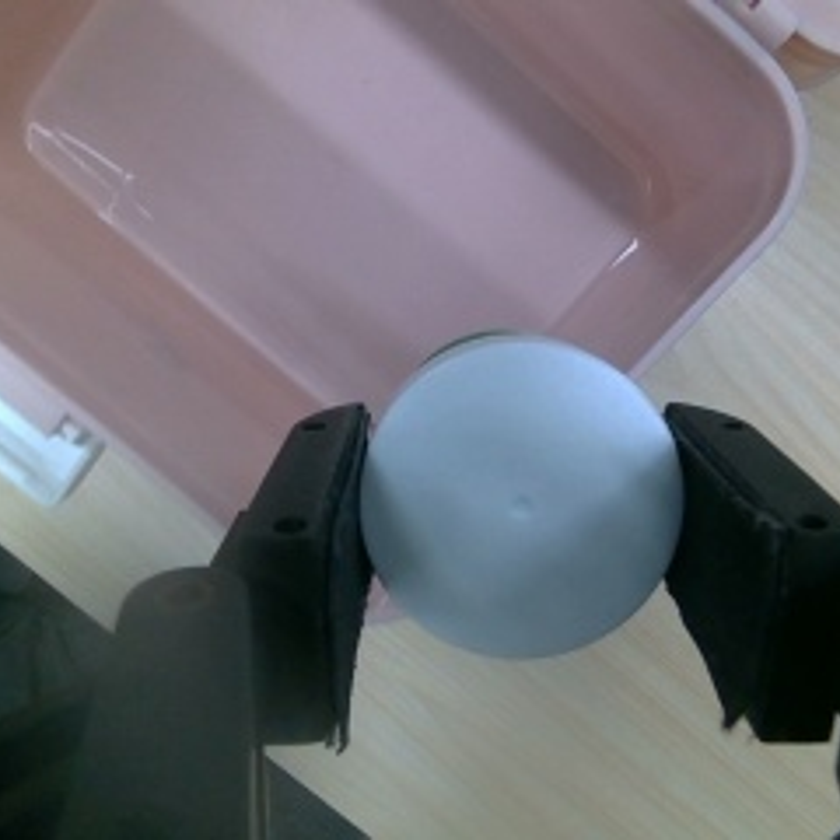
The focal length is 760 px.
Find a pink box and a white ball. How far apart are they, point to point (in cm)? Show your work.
Pink box: at (215, 201), depth ≈ 28.6 cm
White ball: at (523, 498), depth ≈ 9.2 cm
Offset across the image ≈ 13.3 cm
Depth offset = 28.6 − 9.2 = 19.4 cm
Total distance = √(offset across the image² + depth offset²) = √(13.3² + 19.4²) = 23.5 cm
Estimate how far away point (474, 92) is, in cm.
27.4
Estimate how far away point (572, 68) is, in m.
0.264
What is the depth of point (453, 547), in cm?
9.4
